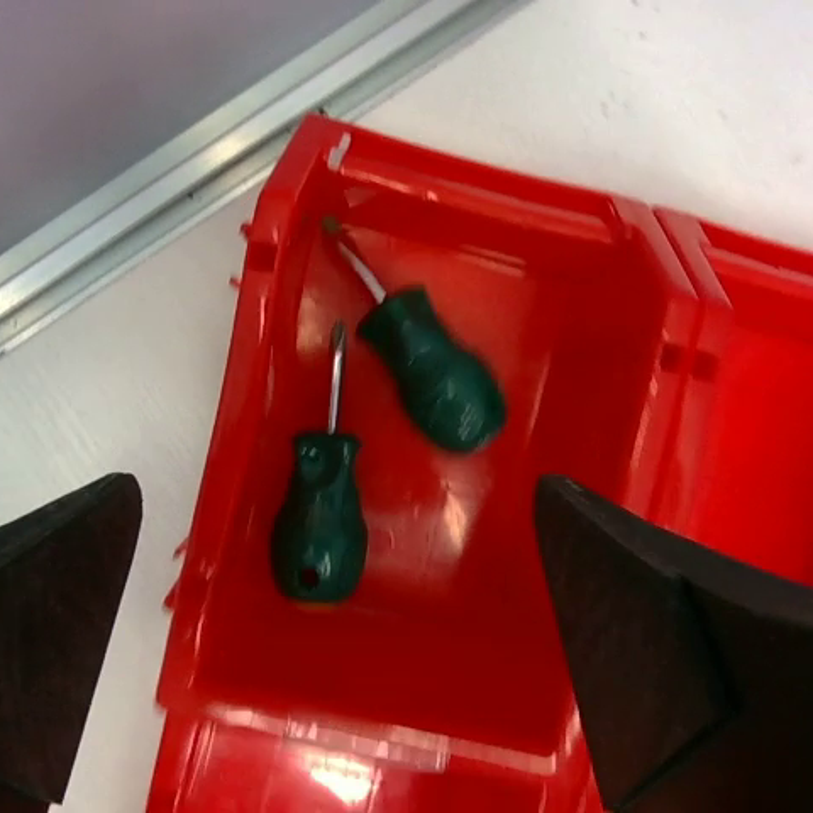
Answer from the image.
With the green-handled screwdriver seen at (319, 529) as the goal, is the required motion of the red divided tray seen at (691, 373) to the left or to the right in the image? -> left
Vertically in the frame, which direction is the green-handled screwdriver seen at (319, 529) from the red divided tray seen at (691, 373): down or up? -> down
Advancing 5 cm: do the gripper fingertips stop short of the green-handled screwdriver seen at (319, 529)? -> no
